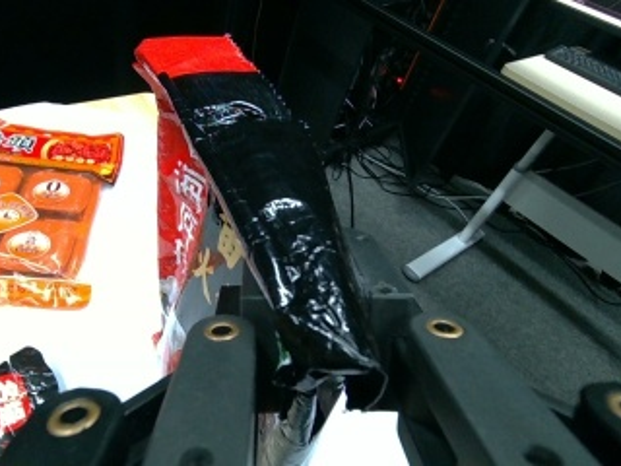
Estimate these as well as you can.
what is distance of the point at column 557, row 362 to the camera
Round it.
~1.50 m
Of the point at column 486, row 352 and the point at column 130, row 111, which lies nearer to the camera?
the point at column 486, row 352
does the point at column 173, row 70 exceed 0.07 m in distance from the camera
yes
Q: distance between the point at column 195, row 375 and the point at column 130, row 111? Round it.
~0.64 m
